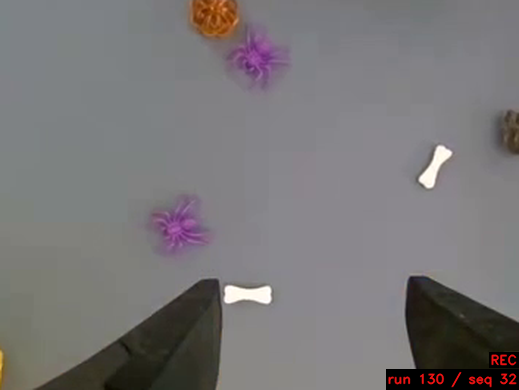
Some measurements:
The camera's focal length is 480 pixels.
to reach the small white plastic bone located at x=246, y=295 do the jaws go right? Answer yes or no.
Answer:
no
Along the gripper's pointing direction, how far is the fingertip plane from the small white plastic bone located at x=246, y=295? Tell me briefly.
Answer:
Roughly 12.6 cm ahead of the tips.
